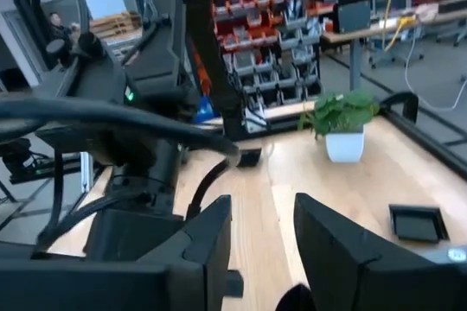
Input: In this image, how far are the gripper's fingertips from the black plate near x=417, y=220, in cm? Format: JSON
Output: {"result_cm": 37.9}
